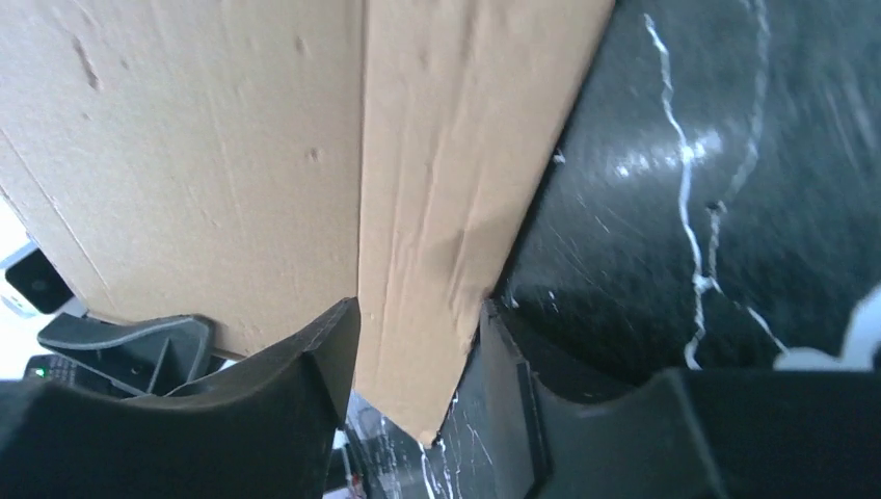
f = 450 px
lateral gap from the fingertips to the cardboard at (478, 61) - 1.7 cm to the right
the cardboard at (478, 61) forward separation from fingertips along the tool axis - 2.4 cm
